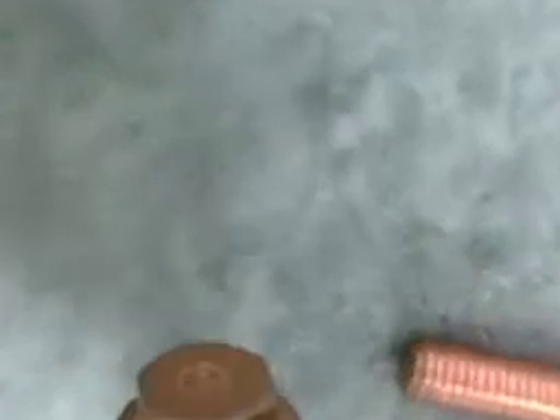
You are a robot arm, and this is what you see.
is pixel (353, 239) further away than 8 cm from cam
Yes
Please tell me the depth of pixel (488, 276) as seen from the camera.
That's 13.4 cm.
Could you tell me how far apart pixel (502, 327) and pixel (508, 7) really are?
Looks like 4.7 cm.
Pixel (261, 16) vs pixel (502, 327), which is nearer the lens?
I'd say pixel (261, 16).
